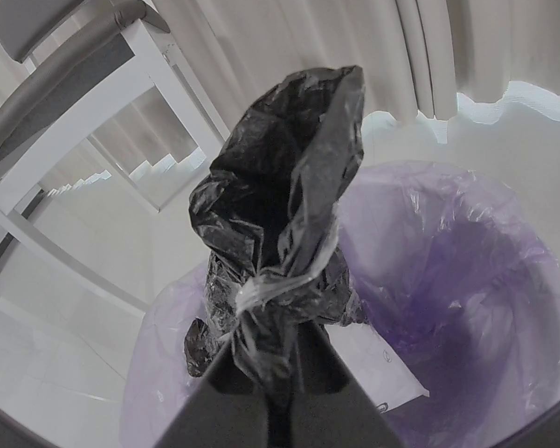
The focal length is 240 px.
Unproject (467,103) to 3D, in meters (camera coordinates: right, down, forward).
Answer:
(0.474, -0.277, 0.458)

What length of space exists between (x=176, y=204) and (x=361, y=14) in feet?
2.332

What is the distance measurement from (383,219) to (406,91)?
1.373 ft

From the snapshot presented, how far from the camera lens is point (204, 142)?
0.281 m

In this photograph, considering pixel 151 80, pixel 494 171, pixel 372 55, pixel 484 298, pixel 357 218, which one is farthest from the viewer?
pixel 372 55

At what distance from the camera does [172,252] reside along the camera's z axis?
1.937 feet

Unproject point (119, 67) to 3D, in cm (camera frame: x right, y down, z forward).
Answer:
(-17.1, -15.6, 18.7)

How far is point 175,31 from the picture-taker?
478 millimetres

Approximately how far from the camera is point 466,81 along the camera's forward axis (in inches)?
16.08

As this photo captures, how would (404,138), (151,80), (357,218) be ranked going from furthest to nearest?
(404,138) → (151,80) → (357,218)

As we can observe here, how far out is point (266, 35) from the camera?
0.457m

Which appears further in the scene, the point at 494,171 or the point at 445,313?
the point at 494,171

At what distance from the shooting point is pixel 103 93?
0.197 metres

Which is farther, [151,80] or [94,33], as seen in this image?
[151,80]

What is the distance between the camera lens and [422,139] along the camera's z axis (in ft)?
1.563

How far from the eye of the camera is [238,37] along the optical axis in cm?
43.7

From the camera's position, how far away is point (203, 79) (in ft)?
1.961

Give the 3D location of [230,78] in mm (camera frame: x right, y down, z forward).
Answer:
(-149, -425, 621)

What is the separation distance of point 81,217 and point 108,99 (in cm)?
116.4

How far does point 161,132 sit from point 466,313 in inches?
35.39

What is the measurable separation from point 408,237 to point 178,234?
1.927ft

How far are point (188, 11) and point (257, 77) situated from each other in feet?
0.921
